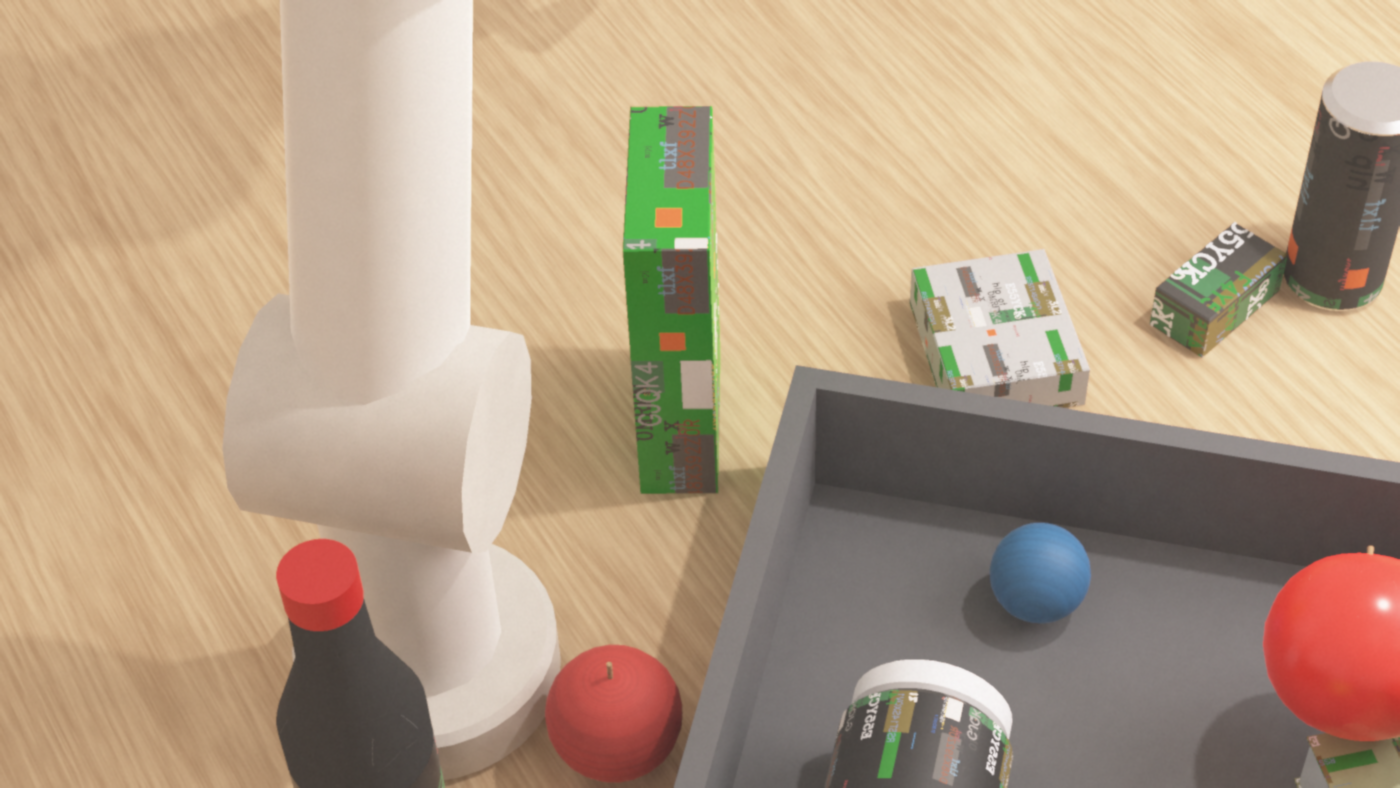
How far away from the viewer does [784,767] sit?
1.08m

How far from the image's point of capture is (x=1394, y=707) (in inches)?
39.28

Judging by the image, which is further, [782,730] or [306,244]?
[782,730]

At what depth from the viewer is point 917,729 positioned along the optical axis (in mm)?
1005

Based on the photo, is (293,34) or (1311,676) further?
(1311,676)

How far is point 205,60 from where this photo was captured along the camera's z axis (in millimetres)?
1421

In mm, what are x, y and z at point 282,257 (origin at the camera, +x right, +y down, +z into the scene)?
(-229, -75, 1311)

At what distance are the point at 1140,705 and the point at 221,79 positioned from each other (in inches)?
26.11

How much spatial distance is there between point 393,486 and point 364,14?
0.630 ft

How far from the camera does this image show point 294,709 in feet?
3.03

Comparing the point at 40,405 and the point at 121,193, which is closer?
the point at 40,405

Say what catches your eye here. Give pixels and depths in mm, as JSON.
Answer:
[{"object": "box", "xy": [673, 297], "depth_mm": 1085}, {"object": "ball", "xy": [1040, 573], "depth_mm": 1099}]

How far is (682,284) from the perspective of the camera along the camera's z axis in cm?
107.9

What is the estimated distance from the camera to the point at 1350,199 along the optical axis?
3.930ft

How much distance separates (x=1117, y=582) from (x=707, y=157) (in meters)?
0.28

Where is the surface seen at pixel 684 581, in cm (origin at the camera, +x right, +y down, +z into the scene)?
(-0.8, 9.1, 115.8)

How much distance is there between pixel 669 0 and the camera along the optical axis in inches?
56.91

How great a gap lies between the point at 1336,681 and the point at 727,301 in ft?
1.36
